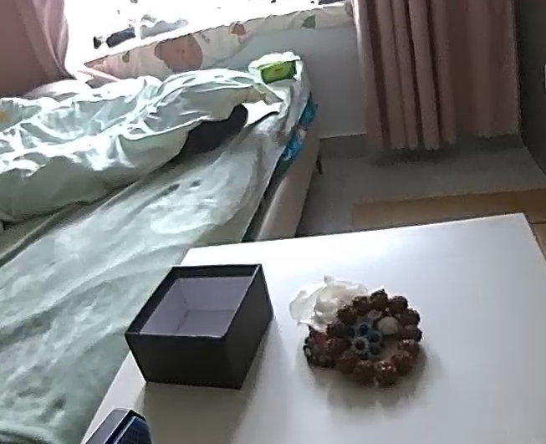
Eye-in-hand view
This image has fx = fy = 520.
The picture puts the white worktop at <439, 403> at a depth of 36.1 centimeters.
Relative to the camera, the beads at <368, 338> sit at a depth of 43.2 centimeters.
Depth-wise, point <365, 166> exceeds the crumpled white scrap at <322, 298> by 152.8 centimeters.
